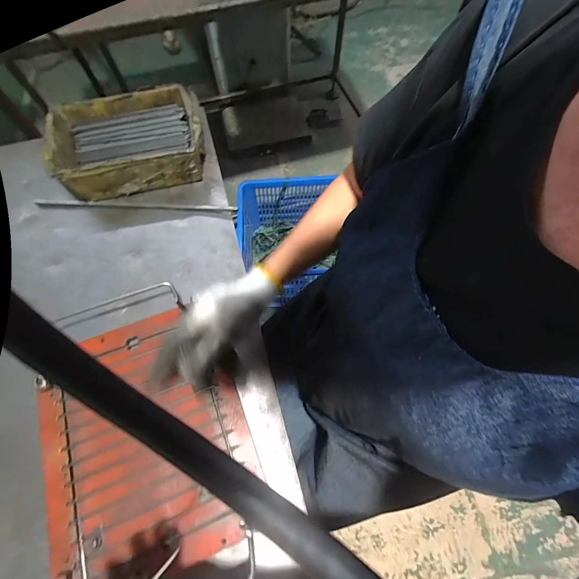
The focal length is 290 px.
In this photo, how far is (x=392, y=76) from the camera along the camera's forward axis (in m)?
1.732

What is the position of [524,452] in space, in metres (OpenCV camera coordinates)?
(0.138, 0.096, 0.172)

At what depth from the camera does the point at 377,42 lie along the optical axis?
66.42 inches

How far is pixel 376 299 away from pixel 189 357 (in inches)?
7.65

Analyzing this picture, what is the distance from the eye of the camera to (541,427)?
6.37 inches

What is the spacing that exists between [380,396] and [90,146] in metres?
0.641

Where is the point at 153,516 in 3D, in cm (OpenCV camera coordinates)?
(-15.8, 26.2, 33.9)

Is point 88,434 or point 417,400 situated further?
point 88,434

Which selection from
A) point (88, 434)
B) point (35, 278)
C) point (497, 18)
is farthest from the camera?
point (35, 278)

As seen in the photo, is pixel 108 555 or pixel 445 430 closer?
pixel 445 430

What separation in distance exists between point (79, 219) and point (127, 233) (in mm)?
95

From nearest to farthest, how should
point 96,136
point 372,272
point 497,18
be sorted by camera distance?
point 497,18
point 372,272
point 96,136

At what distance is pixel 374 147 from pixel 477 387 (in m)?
0.254

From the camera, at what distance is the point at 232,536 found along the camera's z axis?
335mm

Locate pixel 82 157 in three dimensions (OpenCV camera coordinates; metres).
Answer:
(-0.386, -0.246, 0.542)

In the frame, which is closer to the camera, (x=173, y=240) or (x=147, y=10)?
(x=173, y=240)

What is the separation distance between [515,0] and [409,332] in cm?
21.6

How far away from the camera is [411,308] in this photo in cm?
22.6

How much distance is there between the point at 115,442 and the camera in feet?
1.204

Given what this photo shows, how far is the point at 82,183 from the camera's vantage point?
0.485 meters

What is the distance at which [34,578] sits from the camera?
317 mm

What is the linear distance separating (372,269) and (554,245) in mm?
130

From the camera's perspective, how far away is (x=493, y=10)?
177mm
